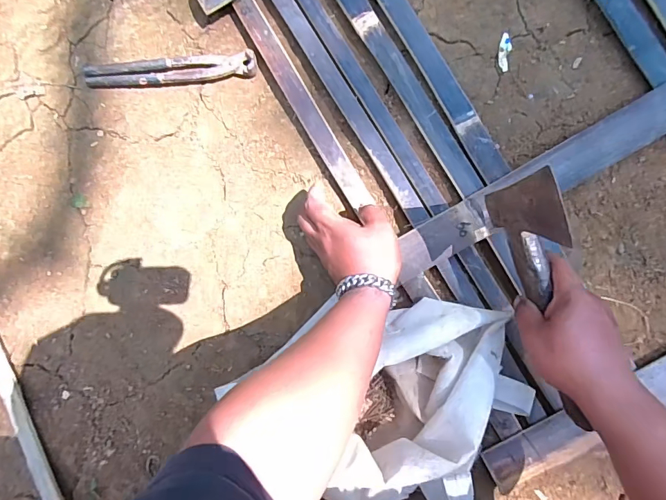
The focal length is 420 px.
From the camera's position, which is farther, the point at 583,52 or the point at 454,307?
the point at 583,52

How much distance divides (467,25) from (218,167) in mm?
363

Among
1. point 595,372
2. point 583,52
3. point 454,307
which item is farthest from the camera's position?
point 583,52

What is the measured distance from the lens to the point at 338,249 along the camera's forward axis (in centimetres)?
43.1

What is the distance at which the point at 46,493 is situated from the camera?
52.5cm

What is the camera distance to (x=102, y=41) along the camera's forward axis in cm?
55.7

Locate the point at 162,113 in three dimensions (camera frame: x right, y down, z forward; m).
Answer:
(-0.224, -0.180, 0.558)

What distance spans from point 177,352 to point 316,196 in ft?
0.885

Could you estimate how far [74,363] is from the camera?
1.822ft

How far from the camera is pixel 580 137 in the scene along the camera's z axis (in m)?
0.489

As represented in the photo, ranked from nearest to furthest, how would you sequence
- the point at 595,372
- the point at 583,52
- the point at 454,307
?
the point at 595,372, the point at 454,307, the point at 583,52

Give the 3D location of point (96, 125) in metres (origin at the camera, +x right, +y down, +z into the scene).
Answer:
(-0.311, -0.164, 0.559)

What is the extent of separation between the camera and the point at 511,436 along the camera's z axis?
500mm

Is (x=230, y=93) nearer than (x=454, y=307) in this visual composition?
No

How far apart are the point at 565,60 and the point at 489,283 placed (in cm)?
29.0

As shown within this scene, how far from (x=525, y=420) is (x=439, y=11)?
51.6 cm

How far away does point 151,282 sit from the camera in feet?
1.798

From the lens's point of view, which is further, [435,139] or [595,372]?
[435,139]

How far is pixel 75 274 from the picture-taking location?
0.557m

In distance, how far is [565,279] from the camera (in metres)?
0.395

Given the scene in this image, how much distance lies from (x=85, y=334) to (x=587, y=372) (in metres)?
0.570

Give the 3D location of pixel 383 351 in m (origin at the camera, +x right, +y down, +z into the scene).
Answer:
(0.052, 0.104, 0.434)

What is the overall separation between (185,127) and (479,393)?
0.472 m
